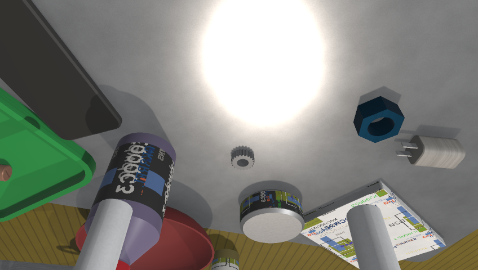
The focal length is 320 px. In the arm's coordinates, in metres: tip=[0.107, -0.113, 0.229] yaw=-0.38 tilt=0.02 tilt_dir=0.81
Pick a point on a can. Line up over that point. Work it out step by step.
Can: at (271, 216)
Going straight down, the gripper lands at: (242, 16)
Error right in the picture ≈ 0.041 m
Error up in the picture ≈ -0.239 m
Picture right, in the arm's axes = (cos(yaw), sin(yaw)) = (cos(-0.38), sin(-0.38)) = (0.929, -0.371)
Picture up, in the arm's axes = (-sin(yaw), cos(yaw)) = (0.371, 0.929)
Move = error right × picture right + error up × picture up = 0.041 × (0.929, -0.371) + (-0.239) × (0.371, 0.929) = (-0.051, -0.237) m
Goal = tip + move = (0.107, -0.113) + (-0.051, -0.237) = (0.056, -0.350) m
Length of the move = √((-0.051)² + (-0.237)²) = 0.242 m
Lined up before moving (within 0.02 m)? 0.242 ≥ 0.02, so no
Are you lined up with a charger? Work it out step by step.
Charger: at (433, 152)
Going straight down, the gripper lands at: (242, 16)
Error right in the picture ≈ 0.198 m
Error up in the picture ≈ -0.129 m
Picture right, in the arm's axes = (cos(yaw), sin(yaw)) = (cos(-0.38), sin(-0.38)) = (0.929, -0.371)
Picture up, in the arm's axes = (-sin(yaw), cos(yaw)) = (0.371, 0.929)
Move = error right × picture right + error up × picture up = 0.198 × (0.929, -0.371) + (-0.129) × (0.371, 0.929) = (0.136, -0.193) m
Goal = tip + move = (0.107, -0.113) + (0.136, -0.193) = (0.243, -0.306) m
Length of the move = √(0.136² + (-0.193)²) = 0.236 m
Lined up (within 0.02 m)? 0.236 ≥ 0.02, so no
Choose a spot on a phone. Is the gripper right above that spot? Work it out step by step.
Phone: at (50, 75)
Going straight down, the gripper lands at: (242, 16)
Error right in the picture ≈ -0.171 m
Error up in the picture ≈ -0.053 m
Picture right, in the arm's axes = (cos(yaw), sin(yaw)) = (cos(-0.38), sin(-0.38)) = (0.929, -0.371)
Picture up, in the arm's axes = (-sin(yaw), cos(yaw)) = (0.371, 0.929)
Move = error right × picture right + error up × picture up = -0.171 × (0.929, -0.371) + (-0.053) × (0.371, 0.929) = (-0.179, 0.014) m
Goal = tip + move = (0.107, -0.113) + (-0.179, 0.014) = (-0.072, -0.099) m
Length of the move = √((-0.179)² + 0.014²) = 0.180 m
Lined up (within 0.02 m)? 0.180 ≥ 0.02, so no
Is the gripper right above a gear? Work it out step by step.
Gear: at (242, 156)
Going straight down, the gripper lands at: (242, 16)
Error right in the picture ≈ 0.003 m
Error up in the picture ≈ -0.156 m
Picture right, in the arm's axes = (cos(yaw), sin(yaw)) = (cos(-0.38), sin(-0.38)) = (0.929, -0.371)
Picture up, in the arm's axes = (-sin(yaw), cos(yaw)) = (0.371, 0.929)
Move = error right × picture right + error up × picture up = 0.003 × (0.929, -0.371) + (-0.156) × (0.371, 0.929) = (-0.055, -0.146) m
Goal = tip + move = (0.107, -0.113) + (-0.055, -0.146) = (0.052, -0.259) m
Length of the move = √((-0.055)² + (-0.146)²) = 0.156 m
Lined up (within 0.02 m)? 0.156 ≥ 0.02, so no
